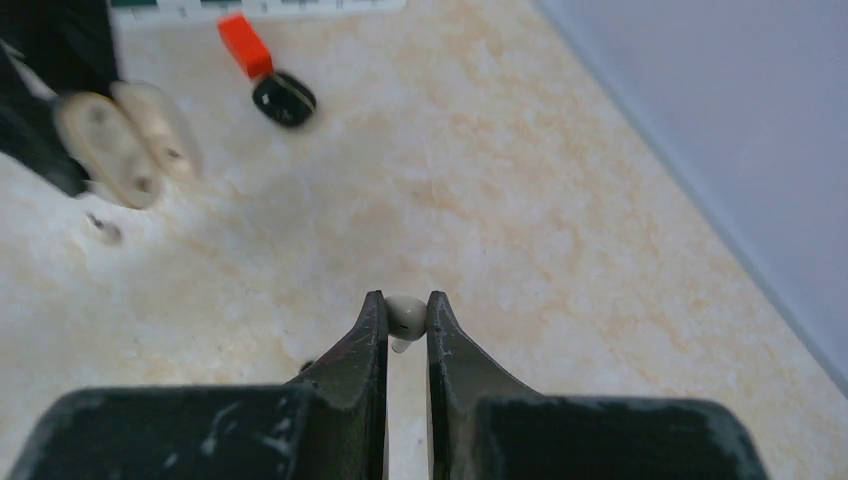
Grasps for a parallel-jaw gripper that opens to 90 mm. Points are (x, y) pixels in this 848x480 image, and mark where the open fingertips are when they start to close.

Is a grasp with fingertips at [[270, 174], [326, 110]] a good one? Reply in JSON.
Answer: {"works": false, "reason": "slips"}

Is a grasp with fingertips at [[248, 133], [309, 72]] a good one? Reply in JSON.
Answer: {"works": true}

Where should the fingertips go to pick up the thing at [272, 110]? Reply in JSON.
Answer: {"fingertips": [[249, 130], [317, 81]]}

